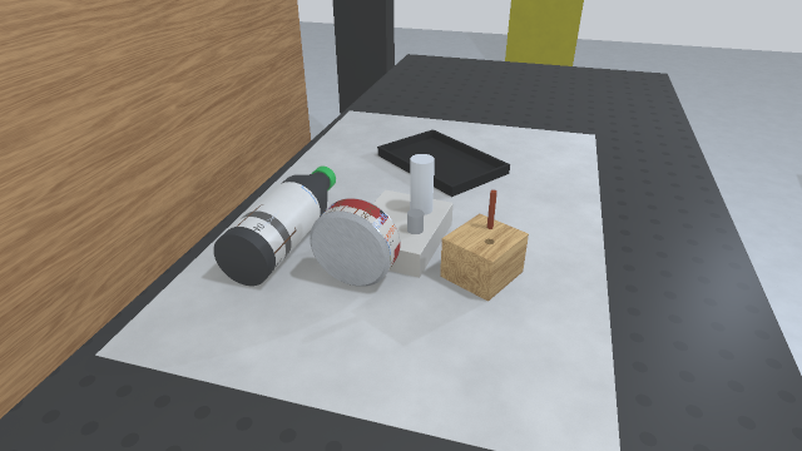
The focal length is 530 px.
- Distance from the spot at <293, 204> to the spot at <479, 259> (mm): 205
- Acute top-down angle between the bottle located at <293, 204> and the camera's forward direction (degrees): 19
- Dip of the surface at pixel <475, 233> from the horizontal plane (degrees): 0
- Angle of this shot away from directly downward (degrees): 58
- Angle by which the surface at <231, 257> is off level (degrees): 90
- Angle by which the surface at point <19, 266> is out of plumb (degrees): 0
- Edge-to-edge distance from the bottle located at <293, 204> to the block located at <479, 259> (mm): 151
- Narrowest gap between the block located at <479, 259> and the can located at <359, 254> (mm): 41
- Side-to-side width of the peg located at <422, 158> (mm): 26
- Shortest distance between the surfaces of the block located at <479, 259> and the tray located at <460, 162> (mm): 121
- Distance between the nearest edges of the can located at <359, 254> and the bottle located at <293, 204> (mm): 29
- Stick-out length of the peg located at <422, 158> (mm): 63
